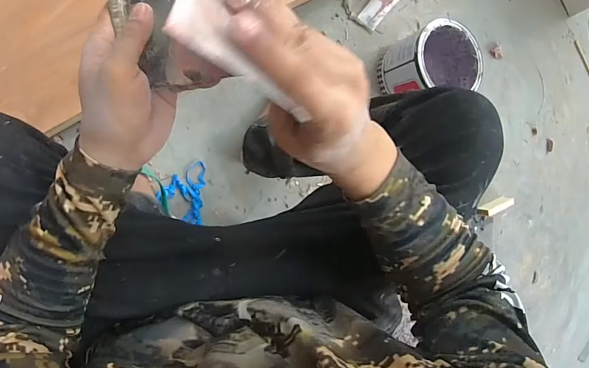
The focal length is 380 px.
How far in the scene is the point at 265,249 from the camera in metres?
0.410

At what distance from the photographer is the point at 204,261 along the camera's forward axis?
1.275 ft

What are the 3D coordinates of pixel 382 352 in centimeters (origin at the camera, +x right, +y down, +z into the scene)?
(8.0, 14.2, 28.9)

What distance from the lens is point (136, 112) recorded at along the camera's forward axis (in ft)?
0.795

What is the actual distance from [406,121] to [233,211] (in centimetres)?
45.3

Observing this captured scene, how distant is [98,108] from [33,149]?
0.183m

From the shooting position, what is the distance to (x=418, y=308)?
1.224 ft

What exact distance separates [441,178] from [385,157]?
155 mm

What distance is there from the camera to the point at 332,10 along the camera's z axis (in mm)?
790

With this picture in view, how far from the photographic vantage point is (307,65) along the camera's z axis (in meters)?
0.199

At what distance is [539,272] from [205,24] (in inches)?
48.36

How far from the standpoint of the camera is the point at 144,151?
0.273 m

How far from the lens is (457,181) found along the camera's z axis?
0.417 m

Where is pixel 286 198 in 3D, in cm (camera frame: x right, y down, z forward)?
(-1.6, 3.2, 82.6)

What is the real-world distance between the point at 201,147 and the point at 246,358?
55.0 cm

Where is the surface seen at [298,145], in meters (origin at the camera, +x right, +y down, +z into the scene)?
(0.002, -0.026, 0.253)

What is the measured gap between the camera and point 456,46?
0.726 m
